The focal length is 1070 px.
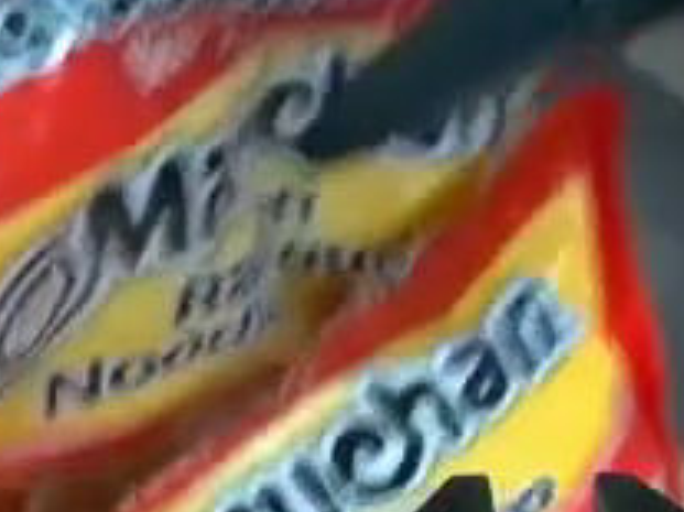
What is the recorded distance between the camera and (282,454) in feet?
0.460

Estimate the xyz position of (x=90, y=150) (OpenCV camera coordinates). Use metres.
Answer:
(-0.033, -0.014, 0.146)

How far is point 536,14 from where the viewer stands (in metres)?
0.110

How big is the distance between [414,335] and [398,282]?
0.011m

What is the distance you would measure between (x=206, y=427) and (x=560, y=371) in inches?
2.17

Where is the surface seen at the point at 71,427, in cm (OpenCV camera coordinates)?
(-3.9, 2.5, 16.0)

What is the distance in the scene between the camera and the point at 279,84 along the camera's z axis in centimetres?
14.9

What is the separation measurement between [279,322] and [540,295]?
0.133ft

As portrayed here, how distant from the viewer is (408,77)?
0.388 ft

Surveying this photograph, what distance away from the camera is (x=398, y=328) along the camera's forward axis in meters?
0.146

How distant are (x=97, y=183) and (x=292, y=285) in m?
0.033

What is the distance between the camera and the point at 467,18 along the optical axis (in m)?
0.113

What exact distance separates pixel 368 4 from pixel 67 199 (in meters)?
0.048

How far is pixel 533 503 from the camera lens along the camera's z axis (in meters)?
0.155

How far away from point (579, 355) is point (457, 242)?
2.5cm

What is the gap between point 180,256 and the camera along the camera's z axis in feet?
0.509

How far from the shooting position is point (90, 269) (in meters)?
0.150

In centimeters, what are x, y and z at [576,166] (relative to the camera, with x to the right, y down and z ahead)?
(3.5, -1.3, 15.8)
